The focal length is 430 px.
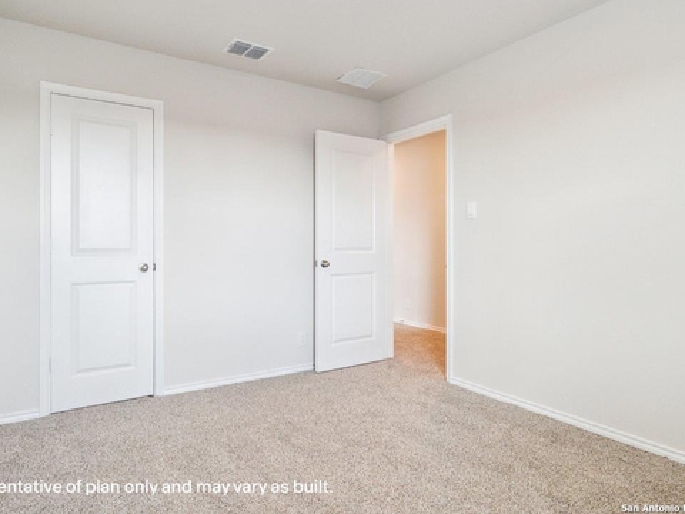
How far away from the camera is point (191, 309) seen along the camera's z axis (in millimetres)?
3195

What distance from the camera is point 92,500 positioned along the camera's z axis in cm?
179

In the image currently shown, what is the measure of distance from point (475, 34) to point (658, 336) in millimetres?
2091

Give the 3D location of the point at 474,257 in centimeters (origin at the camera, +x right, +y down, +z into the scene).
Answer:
(99, 1, 332)

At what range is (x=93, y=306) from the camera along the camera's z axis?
281cm

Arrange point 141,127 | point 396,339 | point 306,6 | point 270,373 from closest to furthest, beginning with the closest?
point 306,6 → point 141,127 → point 270,373 → point 396,339

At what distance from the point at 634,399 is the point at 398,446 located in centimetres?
131

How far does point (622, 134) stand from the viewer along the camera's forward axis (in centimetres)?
247

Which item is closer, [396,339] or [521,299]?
[521,299]

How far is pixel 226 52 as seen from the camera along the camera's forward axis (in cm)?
303

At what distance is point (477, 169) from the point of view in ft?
10.8

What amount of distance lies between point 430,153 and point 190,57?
3.50 meters

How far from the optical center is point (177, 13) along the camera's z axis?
2519 mm

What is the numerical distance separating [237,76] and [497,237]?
2.34m

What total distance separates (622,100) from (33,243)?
11.7 feet

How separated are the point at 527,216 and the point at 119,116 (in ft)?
9.35

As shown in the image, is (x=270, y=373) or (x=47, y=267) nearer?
(x=47, y=267)

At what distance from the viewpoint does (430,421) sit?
2701 mm

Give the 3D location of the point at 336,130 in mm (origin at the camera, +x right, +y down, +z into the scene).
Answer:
(-65, -1157, 3954)

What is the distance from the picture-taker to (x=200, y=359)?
3.23 metres

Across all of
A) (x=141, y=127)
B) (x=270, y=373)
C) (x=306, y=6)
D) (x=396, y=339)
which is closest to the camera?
(x=306, y=6)

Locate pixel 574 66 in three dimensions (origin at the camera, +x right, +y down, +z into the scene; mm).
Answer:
(1394, -1150, 2683)
